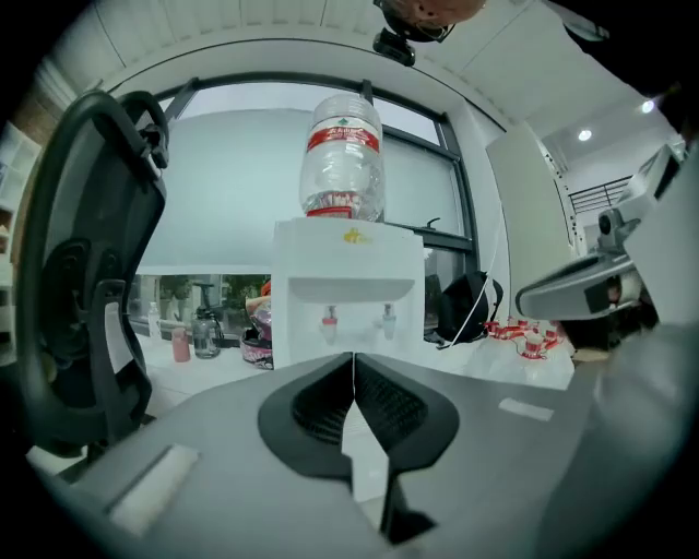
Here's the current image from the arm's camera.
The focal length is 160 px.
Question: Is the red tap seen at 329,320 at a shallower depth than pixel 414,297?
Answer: yep

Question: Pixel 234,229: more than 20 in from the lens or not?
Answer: yep

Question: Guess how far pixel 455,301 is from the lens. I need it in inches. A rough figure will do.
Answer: approx. 34 in

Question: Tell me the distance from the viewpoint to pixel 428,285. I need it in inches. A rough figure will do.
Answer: approx. 44 in

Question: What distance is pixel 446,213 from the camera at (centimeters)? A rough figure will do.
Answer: approx. 109 cm

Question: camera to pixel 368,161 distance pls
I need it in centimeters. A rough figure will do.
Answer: approx. 35 cm

